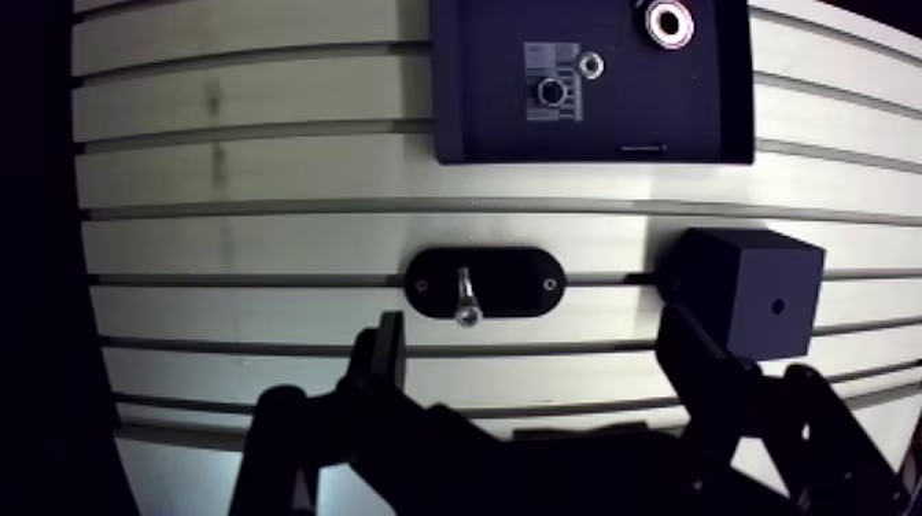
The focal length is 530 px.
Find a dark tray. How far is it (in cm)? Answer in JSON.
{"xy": [685, 109], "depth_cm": 31.4}
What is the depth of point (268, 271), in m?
0.34
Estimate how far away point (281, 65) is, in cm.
30.8
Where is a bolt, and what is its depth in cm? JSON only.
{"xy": [467, 295], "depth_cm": 30.2}
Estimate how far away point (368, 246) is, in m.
0.34
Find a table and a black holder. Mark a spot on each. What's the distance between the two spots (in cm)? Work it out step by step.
Table: pixel (247, 179), depth ≈ 32.4 cm
Black holder: pixel (511, 279), depth ≈ 33.2 cm
Difference in the image plane ≈ 18.2 cm
Depth difference = 33.2 - 32.4 = 0.8 cm
Total distance = sqrt(difference in the image plane^2 + depth difference^2) = sqrt(18.2^2 + 0.8^2) = 18.2 cm
